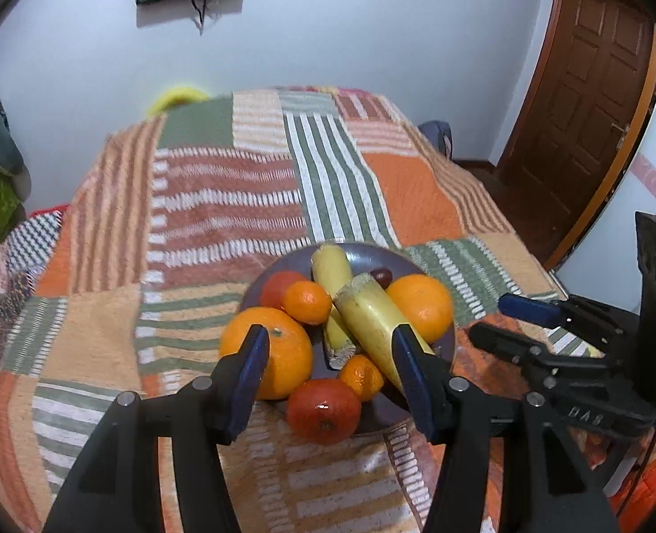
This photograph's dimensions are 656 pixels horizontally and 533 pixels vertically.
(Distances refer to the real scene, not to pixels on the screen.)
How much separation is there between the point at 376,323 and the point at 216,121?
0.370 m

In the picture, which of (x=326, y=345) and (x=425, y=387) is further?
(x=326, y=345)

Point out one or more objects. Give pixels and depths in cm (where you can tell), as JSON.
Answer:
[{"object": "brown panelled wooden door", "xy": [599, 107]}, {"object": "dark brown round plate", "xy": [446, 335], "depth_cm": 22.2}]

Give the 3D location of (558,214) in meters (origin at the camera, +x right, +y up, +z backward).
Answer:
(1.566, 0.346, -1.350)

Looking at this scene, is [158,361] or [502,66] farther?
[502,66]

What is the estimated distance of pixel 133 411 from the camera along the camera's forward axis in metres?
0.057

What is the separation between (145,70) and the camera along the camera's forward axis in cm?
66.7

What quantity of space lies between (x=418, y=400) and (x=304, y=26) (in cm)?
123.1

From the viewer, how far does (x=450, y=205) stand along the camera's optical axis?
1.221 ft

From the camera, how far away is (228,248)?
28.1 cm

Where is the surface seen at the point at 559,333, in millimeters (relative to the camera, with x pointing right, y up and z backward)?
(280, -84, -238)

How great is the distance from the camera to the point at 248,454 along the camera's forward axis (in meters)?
0.148

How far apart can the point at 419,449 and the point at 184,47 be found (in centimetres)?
124.6

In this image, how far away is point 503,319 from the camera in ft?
0.821

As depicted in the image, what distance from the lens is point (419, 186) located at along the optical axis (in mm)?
380

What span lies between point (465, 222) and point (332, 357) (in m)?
0.299

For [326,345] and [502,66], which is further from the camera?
[502,66]

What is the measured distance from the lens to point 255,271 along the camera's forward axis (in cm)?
27.7
